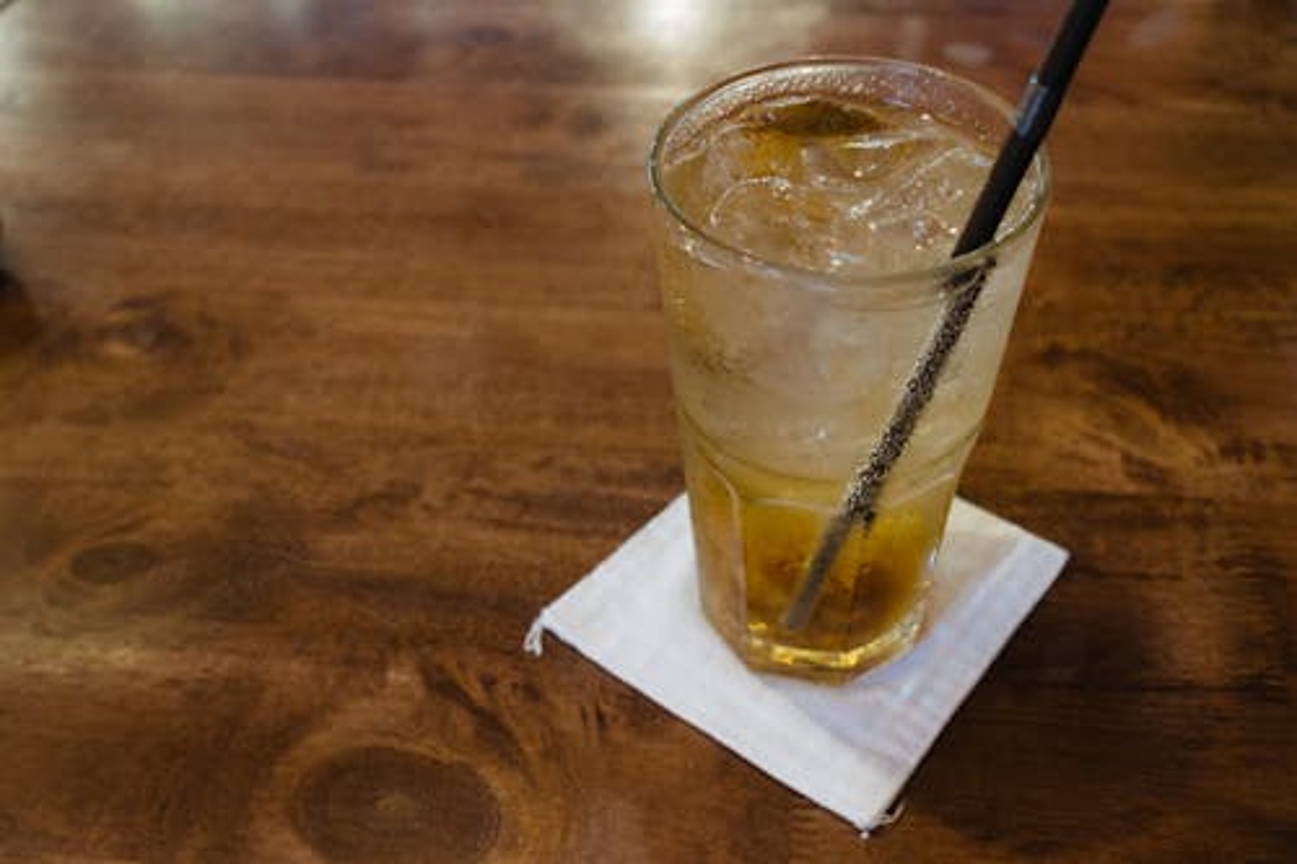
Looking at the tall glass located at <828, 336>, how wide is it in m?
0.08
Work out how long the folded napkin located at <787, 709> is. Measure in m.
0.12
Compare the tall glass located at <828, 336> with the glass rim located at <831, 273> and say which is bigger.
tall glass
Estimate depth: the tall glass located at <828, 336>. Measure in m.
0.44
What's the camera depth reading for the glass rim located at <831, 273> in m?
0.43
